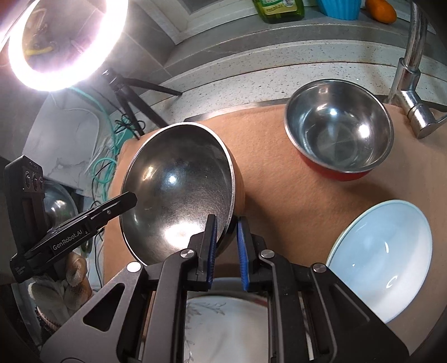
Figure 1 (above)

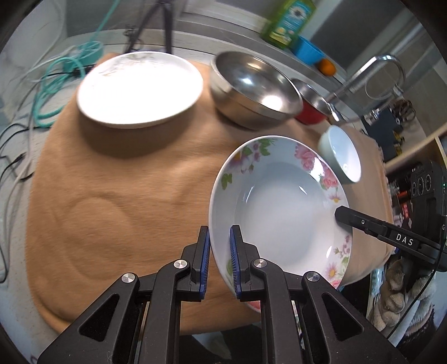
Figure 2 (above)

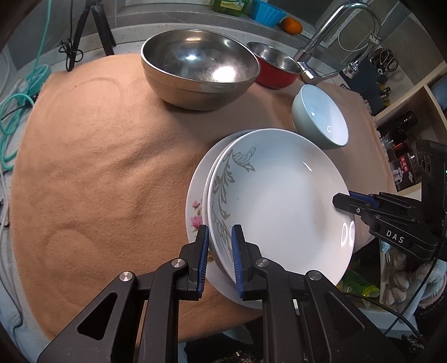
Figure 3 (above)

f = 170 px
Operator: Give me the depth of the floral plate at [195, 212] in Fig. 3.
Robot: 5.6 inches
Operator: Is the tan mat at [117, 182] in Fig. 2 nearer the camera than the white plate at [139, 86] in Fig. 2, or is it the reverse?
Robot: The tan mat
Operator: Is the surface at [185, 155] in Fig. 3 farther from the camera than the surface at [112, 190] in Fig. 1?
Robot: No
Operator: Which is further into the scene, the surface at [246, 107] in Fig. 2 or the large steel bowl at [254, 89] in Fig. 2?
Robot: The large steel bowl at [254, 89] in Fig. 2
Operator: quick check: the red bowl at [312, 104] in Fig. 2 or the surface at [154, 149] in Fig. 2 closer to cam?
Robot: The surface at [154, 149] in Fig. 2
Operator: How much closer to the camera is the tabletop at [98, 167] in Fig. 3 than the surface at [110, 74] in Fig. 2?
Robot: 1.6 inches
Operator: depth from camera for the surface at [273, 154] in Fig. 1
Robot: 7.5 inches
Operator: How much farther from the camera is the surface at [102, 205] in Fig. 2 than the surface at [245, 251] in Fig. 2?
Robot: 2.4 inches
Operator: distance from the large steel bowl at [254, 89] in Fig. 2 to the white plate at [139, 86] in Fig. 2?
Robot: 7.2 inches
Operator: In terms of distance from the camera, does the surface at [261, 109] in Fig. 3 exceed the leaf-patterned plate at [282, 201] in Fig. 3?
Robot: Yes
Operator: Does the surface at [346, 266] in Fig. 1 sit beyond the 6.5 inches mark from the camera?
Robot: No
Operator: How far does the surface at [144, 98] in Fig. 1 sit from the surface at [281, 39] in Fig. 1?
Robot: 15.2 inches
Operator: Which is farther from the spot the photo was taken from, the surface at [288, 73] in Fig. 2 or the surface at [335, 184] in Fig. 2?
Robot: The surface at [288, 73] in Fig. 2
